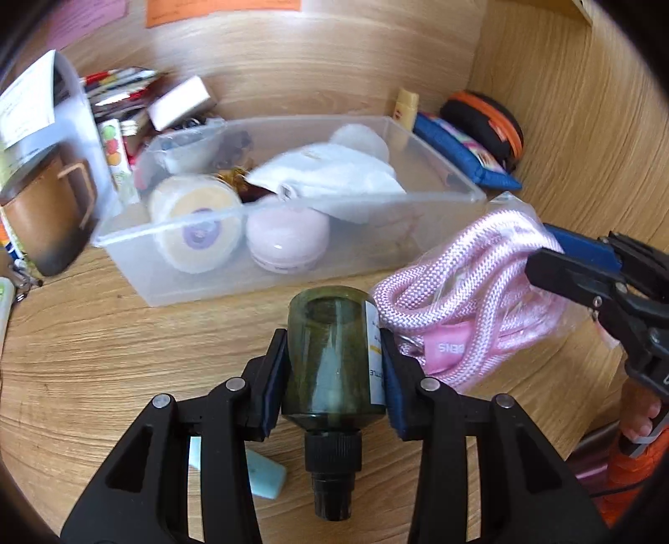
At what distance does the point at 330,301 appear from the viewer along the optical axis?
0.100 meters

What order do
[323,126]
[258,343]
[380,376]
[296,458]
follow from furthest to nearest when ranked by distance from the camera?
[323,126] > [258,343] > [296,458] > [380,376]

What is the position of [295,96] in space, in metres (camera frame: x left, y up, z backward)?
(0.056, 0.250, -0.304)

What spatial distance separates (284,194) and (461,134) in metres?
0.299

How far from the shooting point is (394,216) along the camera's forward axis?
0.504 ft

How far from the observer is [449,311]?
0.104 meters

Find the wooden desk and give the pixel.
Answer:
[105,343]

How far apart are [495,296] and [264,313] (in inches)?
5.44

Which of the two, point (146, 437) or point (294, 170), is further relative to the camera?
point (294, 170)

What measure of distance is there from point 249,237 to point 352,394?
97 millimetres

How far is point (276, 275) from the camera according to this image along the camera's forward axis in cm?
17.0

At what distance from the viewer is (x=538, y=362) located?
15.8cm

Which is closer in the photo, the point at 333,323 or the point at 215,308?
the point at 333,323

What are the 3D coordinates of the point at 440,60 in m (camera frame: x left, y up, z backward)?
(-0.181, 0.356, -0.299)

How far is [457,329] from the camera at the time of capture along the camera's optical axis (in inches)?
4.30

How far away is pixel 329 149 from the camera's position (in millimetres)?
194

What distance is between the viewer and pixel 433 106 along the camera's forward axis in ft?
1.217

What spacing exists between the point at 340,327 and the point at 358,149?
0.682ft
